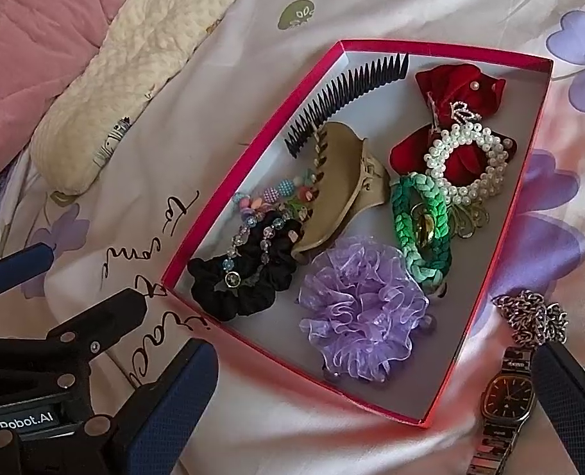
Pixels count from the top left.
Give me the range from the camera to pixel 436,227. (in cm)
Answer:
22.5 cm
quick q: pixel 553,103 under 60 cm from the cam? (Y/N)
Answer:
Y
Does pixel 399,238 appear closer to the camera than pixel 474,400 in this picture? (Y/N)
Answer:
N
What depth does the camera see pixel 426,146 at, in cm?
Answer:
26.0 cm
Could you work out the distance between pixel 437,215 and pixel 426,146, in cm?
Answer:
6.1 cm
distance pixel 399,238 and pixel 436,227
(in cm)
Answer:
2.5 cm
Please determine whether pixel 437,215 is closer to the camera than pixel 335,93. (Y/N)
Answer:
Y
